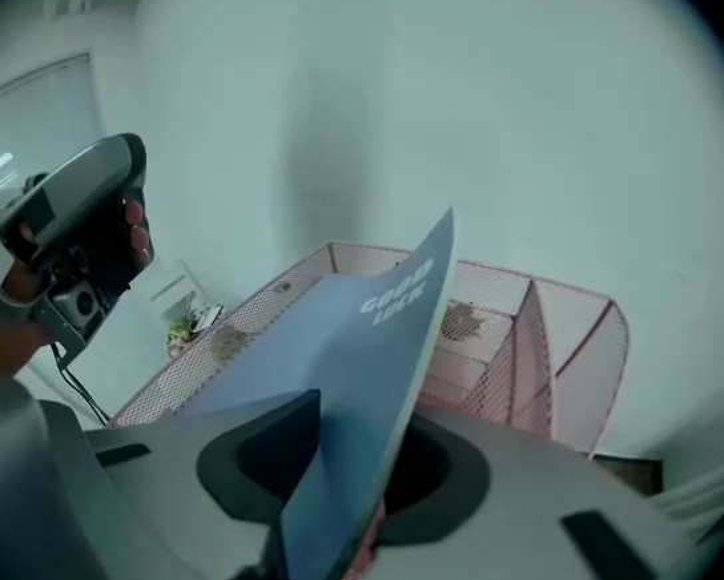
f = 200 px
depth from camera for the surface at (204, 128)
Round it.
0.46 m
In this image, which is closer: the surface at (198, 157) or the surface at (473, 141)?
the surface at (473, 141)
Not the pixel distance, the real one: how far is the surface at (177, 240) from the surface at (497, 248)? Round it.
1.42 m
